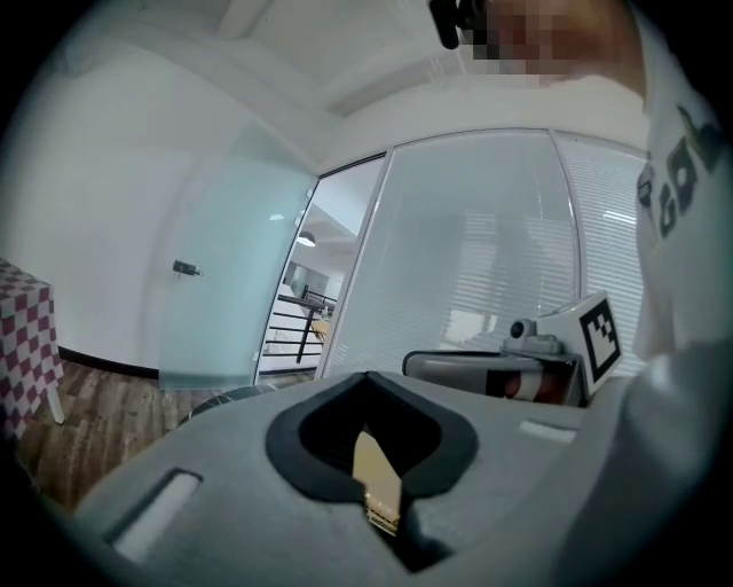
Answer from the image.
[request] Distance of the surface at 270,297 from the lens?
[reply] Estimated at 1.559 m.
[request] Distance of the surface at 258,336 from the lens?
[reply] Estimated at 1.504 m.
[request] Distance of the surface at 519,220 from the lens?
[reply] Estimated at 0.560 m.
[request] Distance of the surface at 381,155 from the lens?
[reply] Estimated at 1.194 m.
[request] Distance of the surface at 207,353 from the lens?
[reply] Estimated at 1.125 m.
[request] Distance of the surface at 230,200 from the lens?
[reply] Estimated at 1.093 m.
